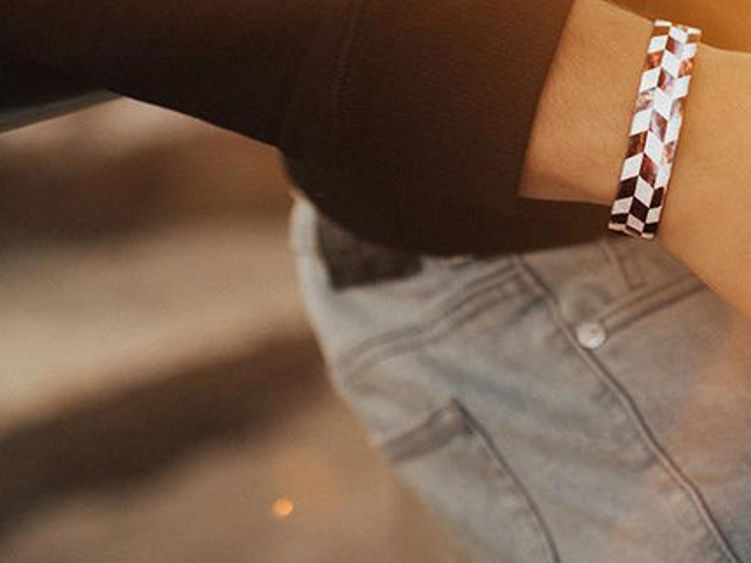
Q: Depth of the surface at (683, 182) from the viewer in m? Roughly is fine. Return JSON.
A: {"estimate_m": 0.54}
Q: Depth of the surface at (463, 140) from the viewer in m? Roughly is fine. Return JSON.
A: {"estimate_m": 0.52}
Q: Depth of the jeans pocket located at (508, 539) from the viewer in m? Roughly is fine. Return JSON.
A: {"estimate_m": 0.63}
